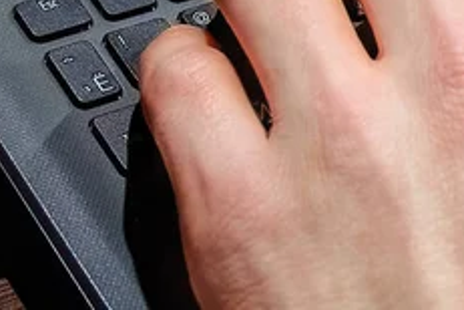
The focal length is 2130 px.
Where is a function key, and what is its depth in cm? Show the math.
Location: (53, 17)
Edges: (17, 19), (87, 13)
Size in pixels = sqrt((87 - 17)^2 + (19 - 13)^2) = 70 px
Actual size ≈ 1.7 cm
Depth = focal length * actual size / size in pixels = 2130 * 1.7 / 70 = 51.7 cm
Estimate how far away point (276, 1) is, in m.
0.476
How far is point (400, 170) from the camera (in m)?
0.460
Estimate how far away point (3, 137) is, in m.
0.487
